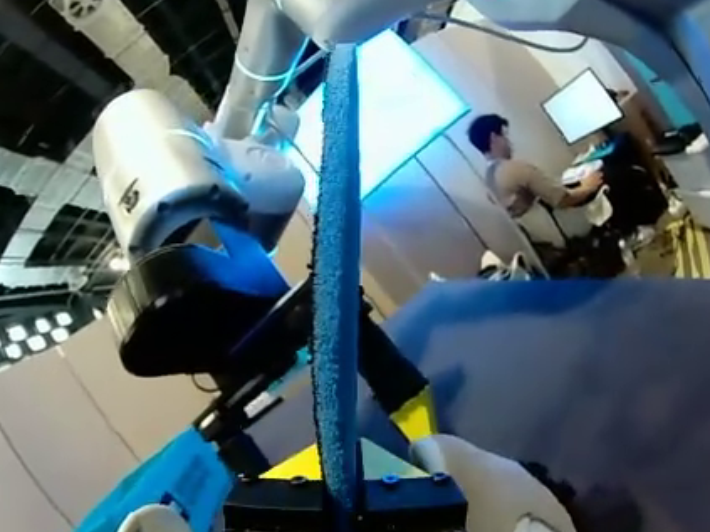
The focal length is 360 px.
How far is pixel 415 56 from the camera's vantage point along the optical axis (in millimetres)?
1555

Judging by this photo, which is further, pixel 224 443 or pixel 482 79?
pixel 482 79

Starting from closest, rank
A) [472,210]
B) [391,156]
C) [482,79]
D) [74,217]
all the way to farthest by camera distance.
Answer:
1. [391,156]
2. [472,210]
3. [482,79]
4. [74,217]

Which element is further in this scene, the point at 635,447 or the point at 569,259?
the point at 569,259

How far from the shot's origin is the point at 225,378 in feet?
0.63

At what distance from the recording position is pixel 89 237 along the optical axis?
499.6 cm

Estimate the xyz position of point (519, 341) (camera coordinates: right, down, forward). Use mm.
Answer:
(186, 81, 363)

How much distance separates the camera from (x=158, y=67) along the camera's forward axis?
360.5cm

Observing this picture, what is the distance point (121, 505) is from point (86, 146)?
5171 millimetres

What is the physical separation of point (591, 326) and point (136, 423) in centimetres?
266.3

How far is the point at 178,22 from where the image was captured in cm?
323.6

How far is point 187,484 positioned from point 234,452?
432 mm

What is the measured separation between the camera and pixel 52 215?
12.918 feet

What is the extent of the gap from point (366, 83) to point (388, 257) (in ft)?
3.36

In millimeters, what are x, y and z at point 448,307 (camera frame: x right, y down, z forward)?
(185, 80, 680)

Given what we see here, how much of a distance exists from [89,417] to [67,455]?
372 mm

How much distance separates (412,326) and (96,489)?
2209 mm

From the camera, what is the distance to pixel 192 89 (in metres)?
4.39

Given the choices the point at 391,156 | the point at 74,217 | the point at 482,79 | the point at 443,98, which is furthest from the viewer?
the point at 74,217

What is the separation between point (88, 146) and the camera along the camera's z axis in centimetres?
369.3

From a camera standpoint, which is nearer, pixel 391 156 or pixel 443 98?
pixel 443 98

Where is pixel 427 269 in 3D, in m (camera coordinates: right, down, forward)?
(0.430, 0.016, 2.093)

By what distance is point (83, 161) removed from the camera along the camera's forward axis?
149.65 inches
